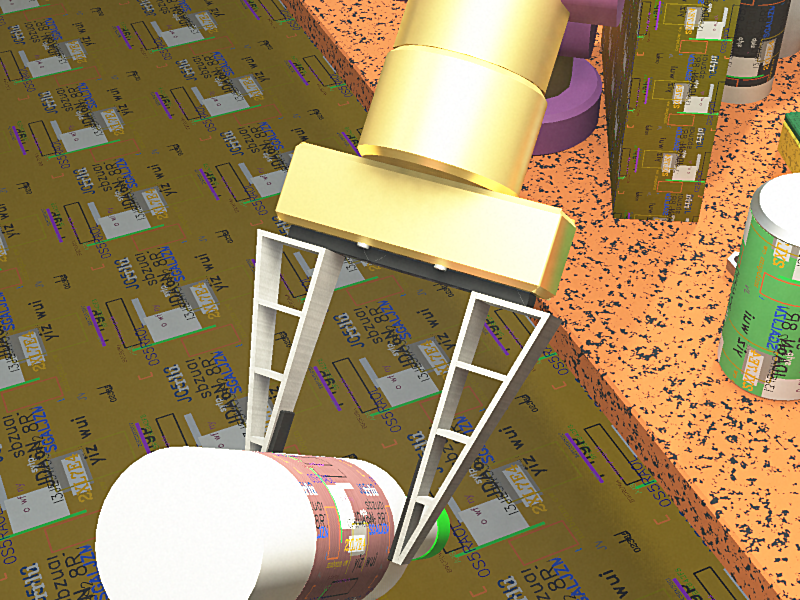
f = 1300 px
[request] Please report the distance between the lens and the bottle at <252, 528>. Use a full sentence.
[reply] Measured from the camera, the bottle at <252, 528> is 40.1 cm away.
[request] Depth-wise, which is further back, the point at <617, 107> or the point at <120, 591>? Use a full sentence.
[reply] Measured from the camera, the farther of the point at <617, 107> and the point at <120, 591> is the point at <617, 107>.
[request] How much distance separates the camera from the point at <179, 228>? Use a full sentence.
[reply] In this image, the depth of the point at <179, 228> is roughly 225.7 cm.
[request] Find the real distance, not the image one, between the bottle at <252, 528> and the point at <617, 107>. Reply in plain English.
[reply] Straight-line distance, the bottle at <252, 528> to the point at <617, 107>: 56.8 cm.
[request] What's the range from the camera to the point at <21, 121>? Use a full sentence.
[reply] The range from the camera to the point at <21, 121> is 250.2 cm.
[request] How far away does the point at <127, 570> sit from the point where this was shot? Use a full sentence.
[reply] The point at <127, 570> appears at a camera distance of 41.4 cm.
